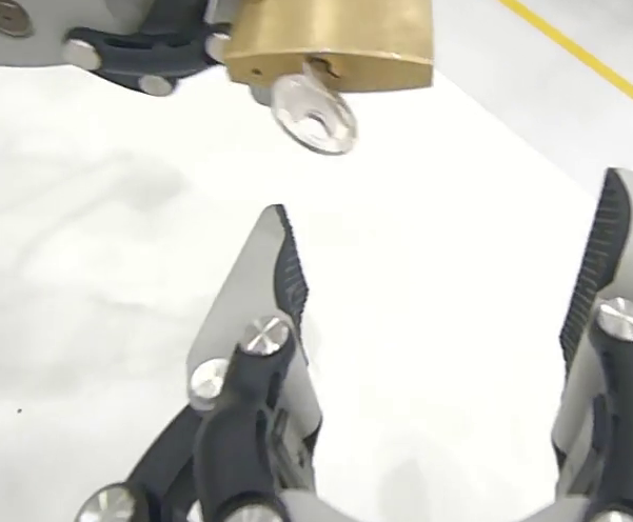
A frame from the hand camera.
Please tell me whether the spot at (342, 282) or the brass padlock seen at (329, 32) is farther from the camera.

The spot at (342, 282)

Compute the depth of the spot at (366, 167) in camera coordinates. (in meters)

0.368 meters

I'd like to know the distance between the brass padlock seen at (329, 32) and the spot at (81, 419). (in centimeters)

21.9 centimeters

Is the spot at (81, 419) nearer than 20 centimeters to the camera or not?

No

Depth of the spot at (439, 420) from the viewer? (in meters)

0.283 meters

